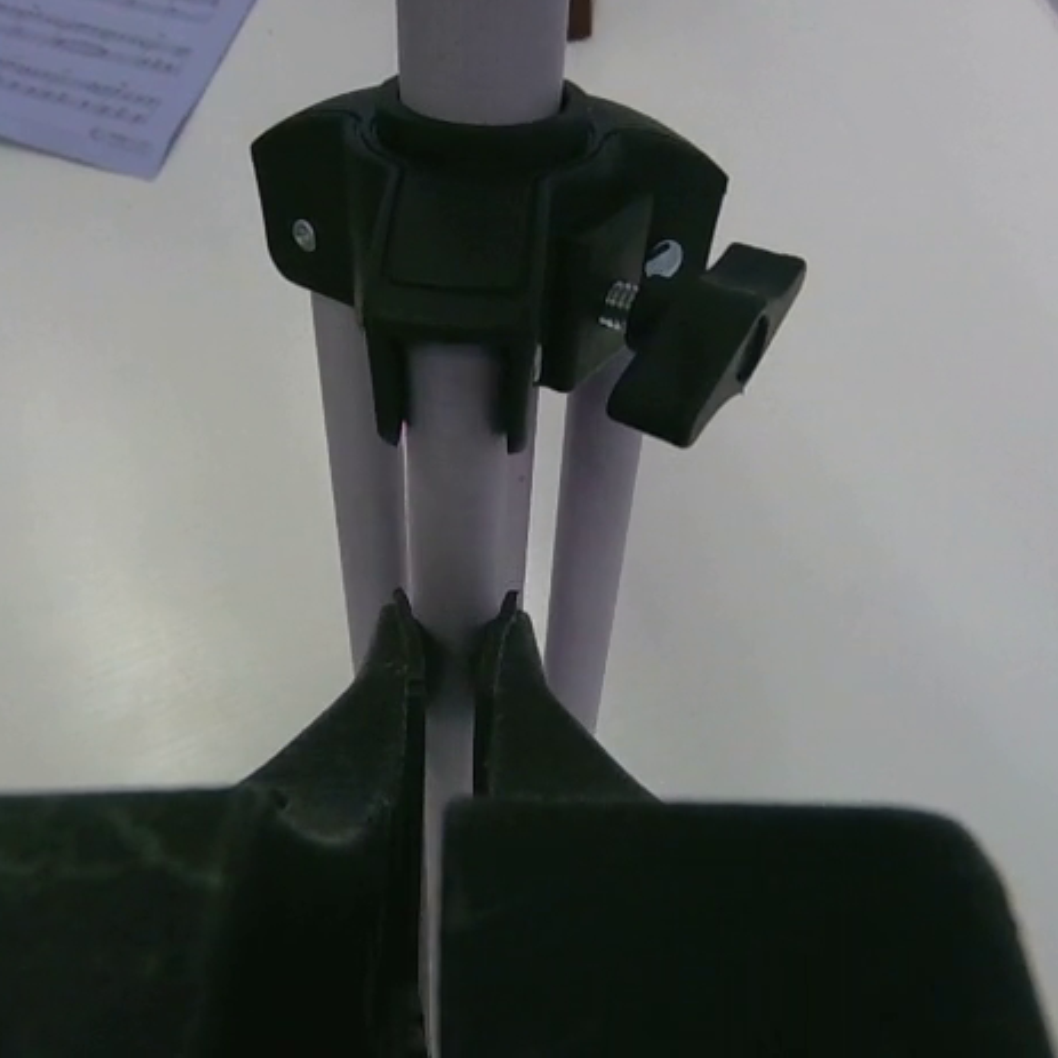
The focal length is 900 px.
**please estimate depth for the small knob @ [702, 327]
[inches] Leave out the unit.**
4.3

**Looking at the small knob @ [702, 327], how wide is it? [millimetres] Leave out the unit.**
18

